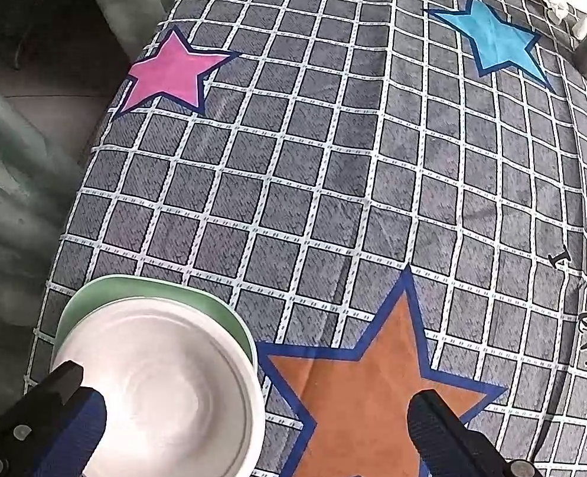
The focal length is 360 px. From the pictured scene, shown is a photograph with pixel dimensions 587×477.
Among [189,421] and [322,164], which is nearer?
[189,421]

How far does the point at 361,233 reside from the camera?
32.1 centimetres

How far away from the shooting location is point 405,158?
0.343m

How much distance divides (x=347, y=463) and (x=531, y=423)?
200 mm

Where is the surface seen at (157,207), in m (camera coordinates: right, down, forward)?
(-0.124, -0.031, 0.320)

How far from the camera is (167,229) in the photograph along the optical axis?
1.032ft

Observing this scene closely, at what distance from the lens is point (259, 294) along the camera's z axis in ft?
0.993

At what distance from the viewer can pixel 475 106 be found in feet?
1.207

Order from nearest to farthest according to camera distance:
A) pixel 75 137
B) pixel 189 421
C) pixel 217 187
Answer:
pixel 189 421 < pixel 217 187 < pixel 75 137

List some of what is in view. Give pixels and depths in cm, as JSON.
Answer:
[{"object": "white bowl", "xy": [168, 407], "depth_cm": 23.8}, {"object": "orange star", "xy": [369, 414], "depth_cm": 27.8}]

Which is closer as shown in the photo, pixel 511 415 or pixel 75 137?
pixel 511 415

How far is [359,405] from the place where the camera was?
280 mm

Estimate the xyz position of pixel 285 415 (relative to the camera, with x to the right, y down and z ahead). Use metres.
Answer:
(-0.004, 0.144, 0.275)

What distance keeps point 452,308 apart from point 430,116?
20.1 cm

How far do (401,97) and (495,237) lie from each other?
0.573 ft

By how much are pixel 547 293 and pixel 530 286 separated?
2.7cm

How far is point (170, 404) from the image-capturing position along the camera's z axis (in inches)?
9.39

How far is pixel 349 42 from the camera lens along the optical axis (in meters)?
0.382
